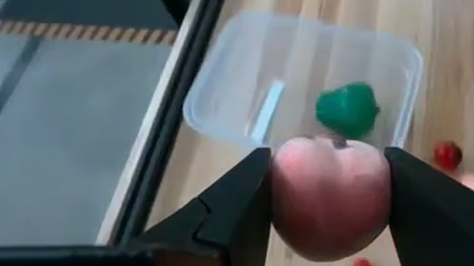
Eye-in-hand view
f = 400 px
[request] Determine the physical width of the pink fruit at (329,171). Answer in metres. Format: JSON
[reply] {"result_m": 0.028}
[request] Estimate the camera's range to the red cherry at (448,155). Answer in metres. Format: JSON
[reply] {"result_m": 0.333}
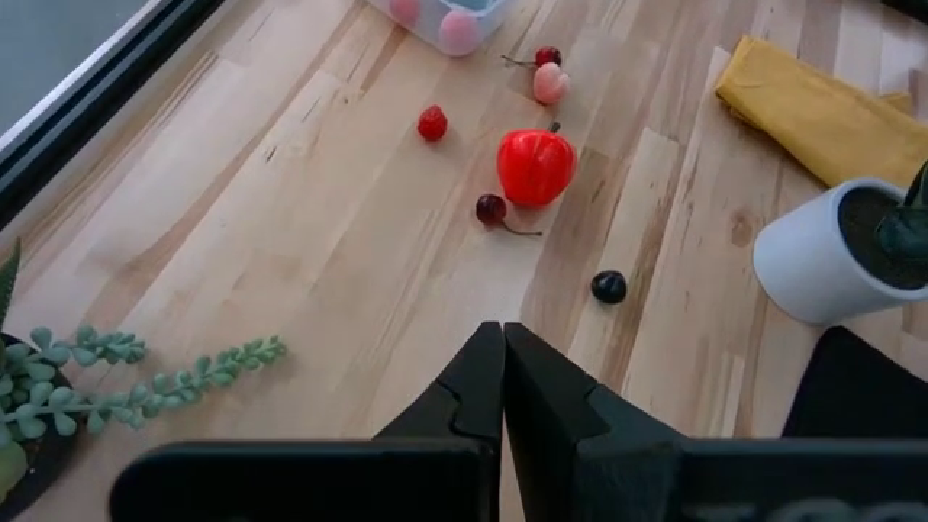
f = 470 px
[request] Estimate the camera's range to the strawberry at (432,122). Answer in metres. Format: JSON
[reply] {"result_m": 0.355}
